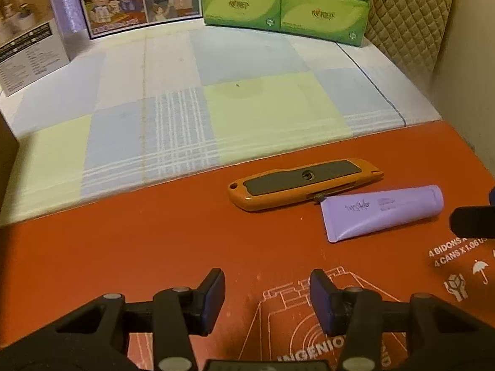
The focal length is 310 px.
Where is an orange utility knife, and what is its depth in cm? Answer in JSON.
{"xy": [304, 190], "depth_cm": 27.1}
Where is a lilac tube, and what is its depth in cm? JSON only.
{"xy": [382, 213], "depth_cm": 25.5}
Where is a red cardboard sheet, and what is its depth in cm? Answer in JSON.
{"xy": [130, 252], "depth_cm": 24.7}
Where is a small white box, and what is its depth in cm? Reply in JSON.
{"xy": [19, 46], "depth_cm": 33.0}
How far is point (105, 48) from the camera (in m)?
0.44
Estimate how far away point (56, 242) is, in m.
0.25
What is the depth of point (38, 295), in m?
0.21
